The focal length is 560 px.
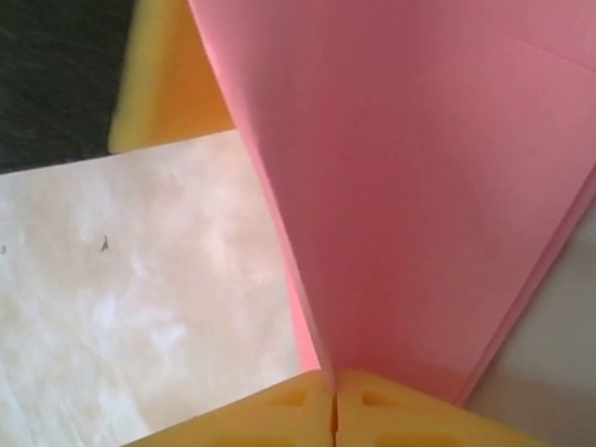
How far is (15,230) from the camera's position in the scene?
0.661 feet

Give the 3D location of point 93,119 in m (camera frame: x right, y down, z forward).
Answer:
(-0.025, -0.013, 0.068)

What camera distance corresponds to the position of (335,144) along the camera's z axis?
9.7 centimetres

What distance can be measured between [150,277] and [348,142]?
0.250 ft

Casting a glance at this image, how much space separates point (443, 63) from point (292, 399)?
0.184 feet

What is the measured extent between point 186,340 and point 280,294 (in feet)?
0.118

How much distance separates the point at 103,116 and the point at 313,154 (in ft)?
0.130

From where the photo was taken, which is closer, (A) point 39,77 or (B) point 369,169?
(A) point 39,77

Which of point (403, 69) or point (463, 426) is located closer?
point (463, 426)

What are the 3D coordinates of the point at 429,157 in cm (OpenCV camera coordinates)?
(2.1, -1.1, 9.0)

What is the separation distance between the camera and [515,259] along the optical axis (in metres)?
0.085

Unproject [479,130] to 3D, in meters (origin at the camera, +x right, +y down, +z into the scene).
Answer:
(0.028, -0.014, 0.085)

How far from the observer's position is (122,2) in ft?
0.214

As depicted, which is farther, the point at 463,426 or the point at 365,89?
the point at 365,89

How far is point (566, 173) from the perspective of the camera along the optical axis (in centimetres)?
7.8

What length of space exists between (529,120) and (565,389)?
0.040 metres

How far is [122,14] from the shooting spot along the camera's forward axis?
0.215ft

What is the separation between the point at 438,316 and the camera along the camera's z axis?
0.304 ft

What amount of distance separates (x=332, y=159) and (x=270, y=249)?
0.099ft

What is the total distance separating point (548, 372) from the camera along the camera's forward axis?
0.276 feet

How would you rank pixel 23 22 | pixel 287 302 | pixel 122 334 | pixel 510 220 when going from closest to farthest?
pixel 23 22 → pixel 510 220 → pixel 287 302 → pixel 122 334

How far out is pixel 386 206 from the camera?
95 mm

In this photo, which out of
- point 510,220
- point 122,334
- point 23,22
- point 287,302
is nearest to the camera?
point 23,22
